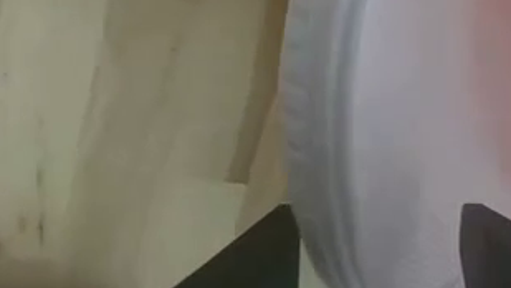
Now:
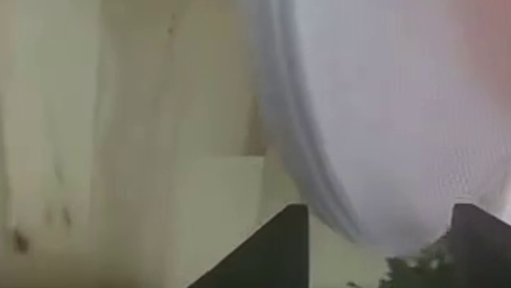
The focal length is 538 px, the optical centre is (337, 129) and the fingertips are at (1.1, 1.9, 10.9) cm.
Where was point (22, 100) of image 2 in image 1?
[13, 103]
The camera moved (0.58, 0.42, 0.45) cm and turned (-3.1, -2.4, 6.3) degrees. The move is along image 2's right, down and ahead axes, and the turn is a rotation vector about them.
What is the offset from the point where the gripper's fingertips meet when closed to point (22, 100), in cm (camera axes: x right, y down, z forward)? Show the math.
In image 1: (13, 103)
Lens distortion: small
Corrected for the turn = (13, 103) rotated by (3.1, 2.4, -6.3) degrees = (40, 109)
Disparity in x = 40 - 22 = 18 px
Pixels from centre = 40 - 337 = -297 px
Depth = (focal length · move right - pixels from centre · move ahead) / disparity = (538 · 0.58 - (-297) · 0.45) / 18 = (312.04 - (-133.65)) / 18 = 445.69 / 18 = 24.8 cm
Right of the camera = (x - centre x) · depth / focal length = (22 - 337) · 24.8 / 538 = -14.5 cm
Down from the camera = (y - centre y) · depth / focal length = (100 - 129) · 24.8 / 538 = -1.3 cm
Offset = (right, down, depth) - fingertips = (-14.5, -1.3, 24.8) - (1.1, 1.9, 10.9) = (-15.6, -3.2, 13.9) cm
Is that point where the fingertips would close? no
